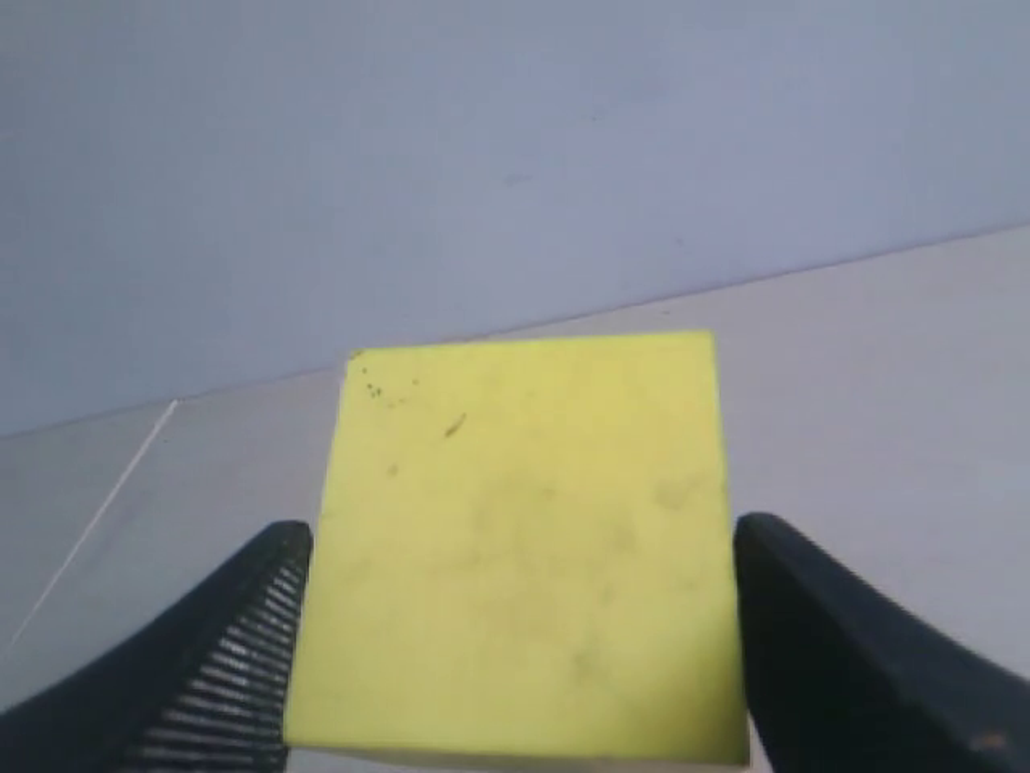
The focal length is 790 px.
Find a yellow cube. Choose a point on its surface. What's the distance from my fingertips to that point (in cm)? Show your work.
Where the fingertips would meet: at (522, 579), depth ≈ 12.0 cm
Yellow cube: at (523, 591), depth ≈ 10.6 cm
Ahead = object depth - fingertip depth = 10.6 - 12.0 = -1.4 cm
Right of the fingertips ≈ 0.0 cm
Down from the fingertips ≈ -0.2 cm
Distance = sqrt(ahead^2 + right^2 + down^2) = sqrt((-1.4)^2 + 0.0^2 + (-0.2)^2) = 1.4 cm
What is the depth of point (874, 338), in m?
0.434
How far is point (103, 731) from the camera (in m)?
0.067
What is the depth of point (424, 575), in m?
0.110
